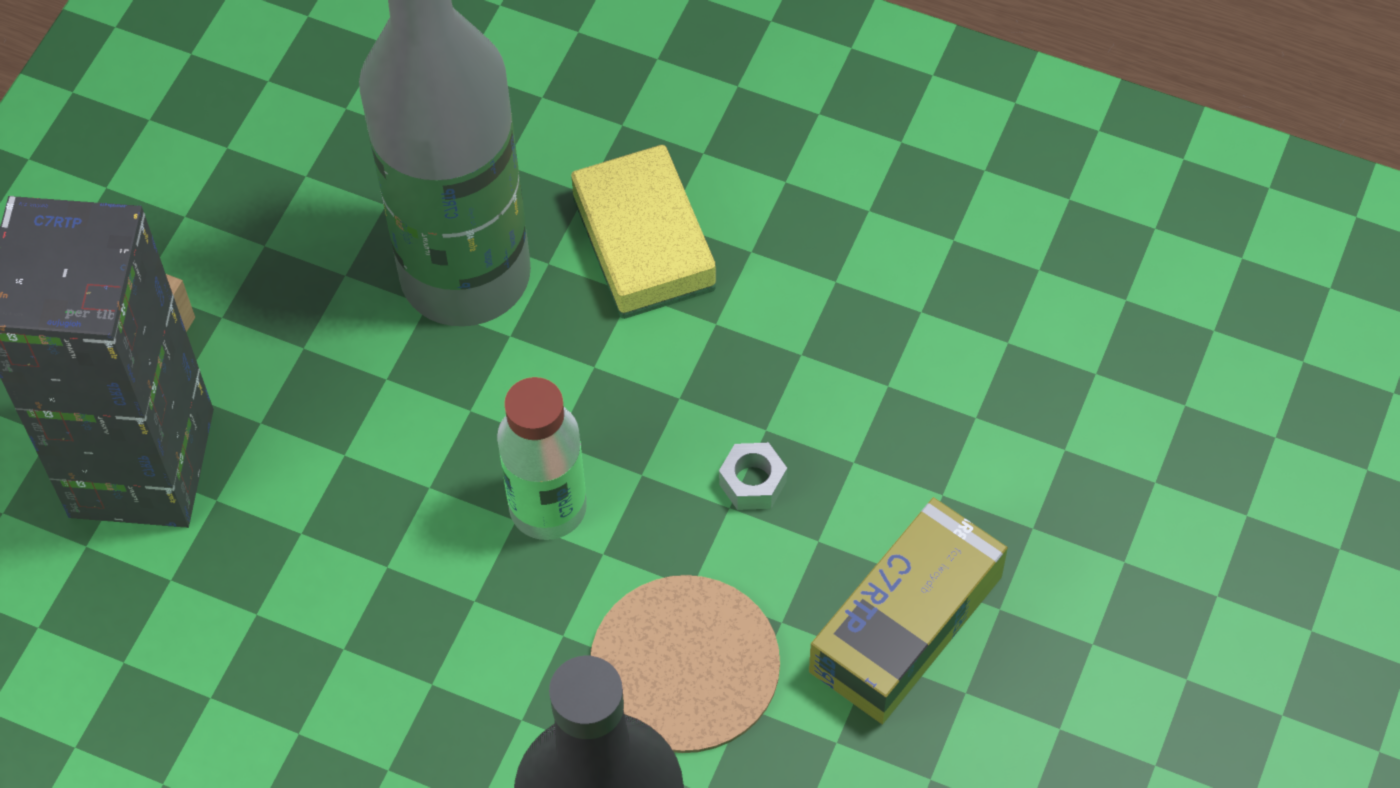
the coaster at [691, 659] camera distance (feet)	4.7
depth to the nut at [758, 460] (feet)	4.9
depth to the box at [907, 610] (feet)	4.6
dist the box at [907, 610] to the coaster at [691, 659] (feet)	0.4
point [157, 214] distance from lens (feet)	5.2
